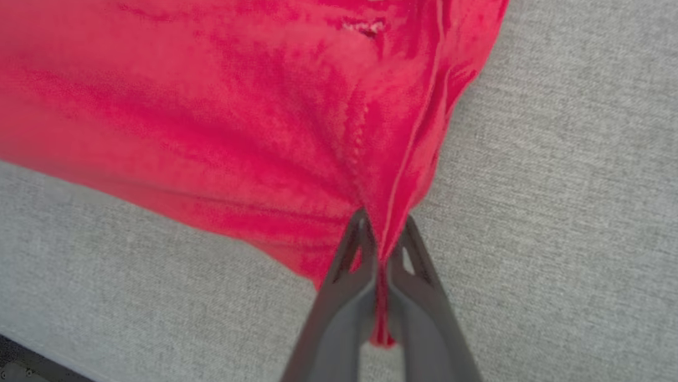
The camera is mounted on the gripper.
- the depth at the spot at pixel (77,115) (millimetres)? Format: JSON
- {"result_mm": 171}
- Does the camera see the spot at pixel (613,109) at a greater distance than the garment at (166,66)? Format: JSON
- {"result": false}
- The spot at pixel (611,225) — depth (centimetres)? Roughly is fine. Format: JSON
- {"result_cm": 13}
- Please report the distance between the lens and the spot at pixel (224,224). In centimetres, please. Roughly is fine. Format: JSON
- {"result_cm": 16}
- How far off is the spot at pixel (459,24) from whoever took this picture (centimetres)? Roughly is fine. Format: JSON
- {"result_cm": 13}
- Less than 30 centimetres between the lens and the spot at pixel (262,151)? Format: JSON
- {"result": true}
